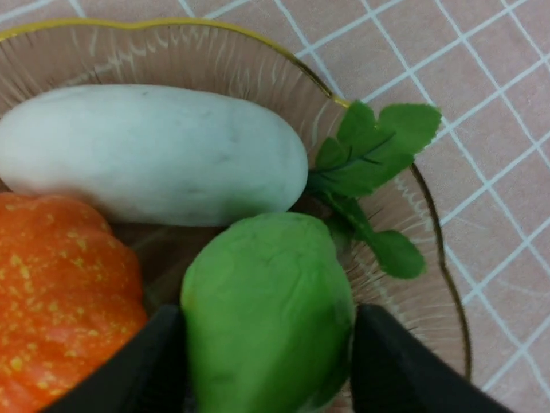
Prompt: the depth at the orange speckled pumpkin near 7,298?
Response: Measured from the camera, the orange speckled pumpkin near 7,298 is 0.145 m away.

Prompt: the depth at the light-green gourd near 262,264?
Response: Measured from the camera, the light-green gourd near 262,264 is 0.108 m away.

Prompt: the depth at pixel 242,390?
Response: Measured from the camera, pixel 242,390 is 0.096 m away.

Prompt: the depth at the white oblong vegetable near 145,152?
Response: Measured from the camera, the white oblong vegetable near 145,152 is 0.180 m away.

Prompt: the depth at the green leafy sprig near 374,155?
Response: Measured from the camera, the green leafy sprig near 374,155 is 0.237 m away.

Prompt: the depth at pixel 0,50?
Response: Measured from the camera, pixel 0,50 is 0.188 m away.

